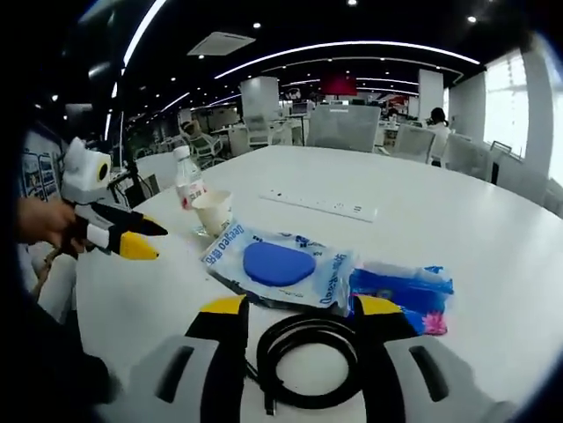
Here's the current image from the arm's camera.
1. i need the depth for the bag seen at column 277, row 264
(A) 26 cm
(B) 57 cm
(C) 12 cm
(A) 26 cm
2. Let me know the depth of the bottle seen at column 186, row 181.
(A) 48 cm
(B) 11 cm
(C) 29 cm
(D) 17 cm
(C) 29 cm
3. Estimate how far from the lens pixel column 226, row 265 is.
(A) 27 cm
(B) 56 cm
(A) 27 cm
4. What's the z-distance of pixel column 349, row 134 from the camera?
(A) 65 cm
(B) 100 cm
(B) 100 cm
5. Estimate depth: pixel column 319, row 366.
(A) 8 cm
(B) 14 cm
(B) 14 cm
